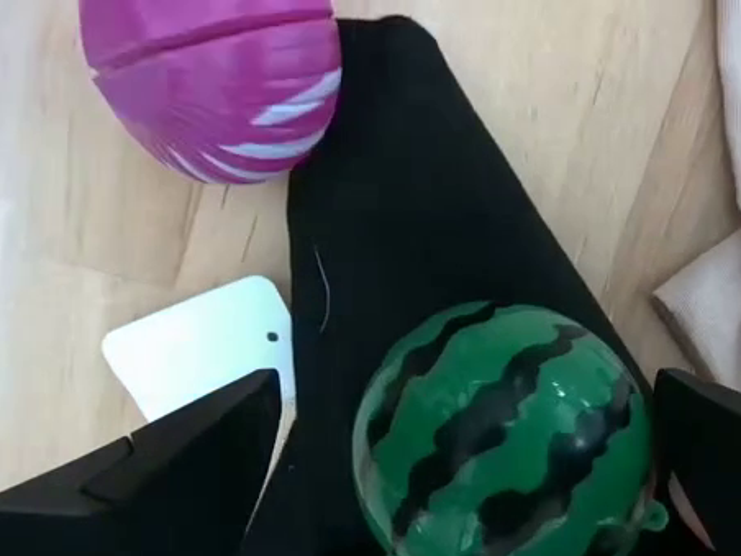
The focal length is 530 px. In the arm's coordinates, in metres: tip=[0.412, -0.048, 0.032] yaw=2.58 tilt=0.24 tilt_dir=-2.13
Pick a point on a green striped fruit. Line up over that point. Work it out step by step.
Green striped fruit: at (504, 432)
Where the gripper would land: (477, 391)
Offset right in the picture ≈ 0.002 m
Offset up in the picture ≈ 0.000 m
Picture right, in the arm's axes = (cos(yaw), sin(yaw)) = (cos(2.58), sin(2.58)) = (-0.846, 0.533)
Picture up, in the arm's axes = (-sin(yaw), cos(yaw)) = (-0.533, -0.846)
Move = offset right · picture right + offset up · picture up = 0.002 · (-0.846, 0.533) + 0.000 · (-0.533, -0.846) = (-0.002, 0.001) m
Target = tip + move = (0.412, -0.048) + (-0.002, 0.001) = (0.410, -0.047) m
Distance to move = √((-0.002)² + 0.001²) = 0.002 m
Lined up before the move (within 0.02 m)? 0.002 < 0.02, so yes
